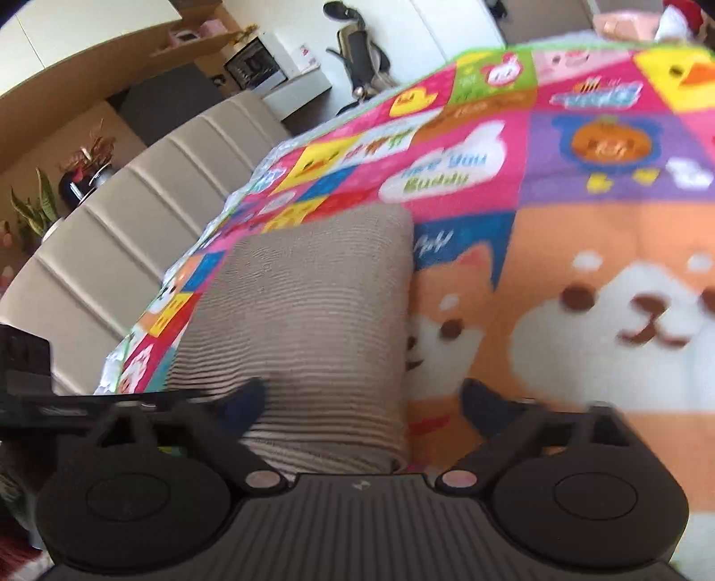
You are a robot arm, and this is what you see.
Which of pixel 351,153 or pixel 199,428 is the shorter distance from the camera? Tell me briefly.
Closer: pixel 199,428
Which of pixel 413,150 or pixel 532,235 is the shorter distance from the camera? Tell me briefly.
Closer: pixel 532,235
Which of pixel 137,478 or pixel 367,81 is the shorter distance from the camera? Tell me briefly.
Closer: pixel 137,478
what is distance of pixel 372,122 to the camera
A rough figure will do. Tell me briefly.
Roughly 69 cm.
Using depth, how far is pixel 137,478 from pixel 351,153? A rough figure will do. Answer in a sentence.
It comes to 63 cm.
